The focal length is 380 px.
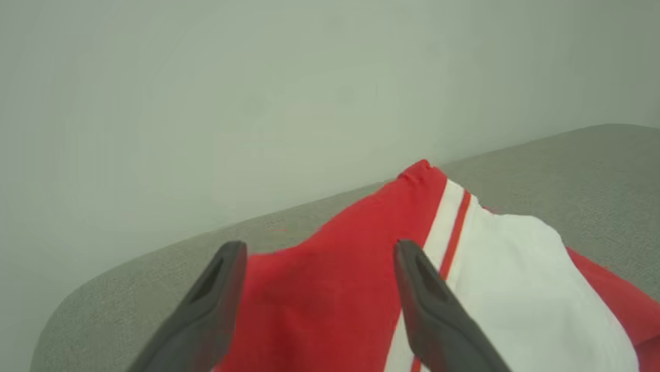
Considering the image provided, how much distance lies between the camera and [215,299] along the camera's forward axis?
0.083m

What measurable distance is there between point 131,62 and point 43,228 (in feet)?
0.605

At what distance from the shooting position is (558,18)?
60.4 centimetres

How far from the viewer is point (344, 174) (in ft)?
1.671

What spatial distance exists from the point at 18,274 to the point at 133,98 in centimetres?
21.5

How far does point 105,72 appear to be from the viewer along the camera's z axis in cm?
34.5

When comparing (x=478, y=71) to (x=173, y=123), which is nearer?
(x=173, y=123)

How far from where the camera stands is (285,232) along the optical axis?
35.1cm

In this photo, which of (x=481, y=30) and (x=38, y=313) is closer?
(x=38, y=313)

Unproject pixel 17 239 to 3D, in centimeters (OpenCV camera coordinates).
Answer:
(-30.4, 5.0, 35.3)

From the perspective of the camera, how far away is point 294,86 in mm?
438

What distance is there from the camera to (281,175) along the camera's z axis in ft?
1.533

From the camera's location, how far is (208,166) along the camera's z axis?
1.381 feet

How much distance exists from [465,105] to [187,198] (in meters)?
0.413

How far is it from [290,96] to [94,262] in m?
0.282

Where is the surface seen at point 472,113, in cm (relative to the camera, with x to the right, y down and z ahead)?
(21.8, -10.9, 58.3)

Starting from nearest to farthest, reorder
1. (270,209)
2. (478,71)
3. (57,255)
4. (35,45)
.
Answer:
(35,45) < (57,255) < (270,209) < (478,71)

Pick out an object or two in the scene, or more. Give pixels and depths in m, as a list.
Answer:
- plain pale wall (150,51): 0.358 m
